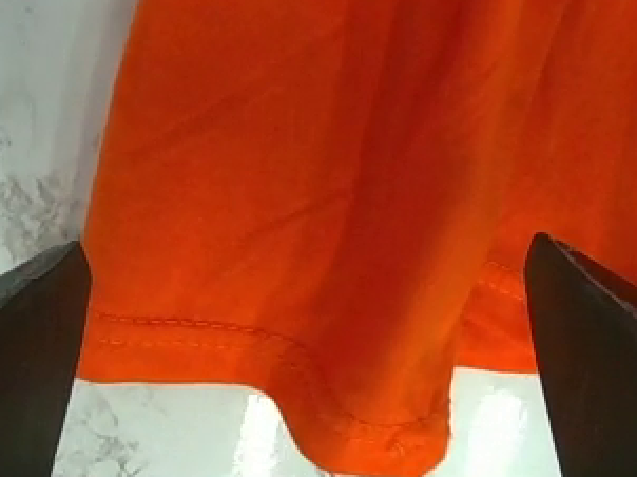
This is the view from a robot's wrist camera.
| depth separation pixel <574, 465> to pixel <351, 70> (centimetres) | 5.1 |
| depth separation pixel <600, 471> to pixel <602, 131> (centimetres) | 8.9 |
| depth to pixel <1, 157> (centimetres) | 18.0 |
| pixel <387, 79> depth (centimetres) | 17.8 |
| camera range to pixel <150, 47> (centimetres) | 16.6 |
| point-to-point distance pixel <600, 471>–pixel <602, 131> (centimetres) | 11.1 |
| 3D dist pixel <1, 157> to pixel <351, 70> (centimetres) | 7.9 |
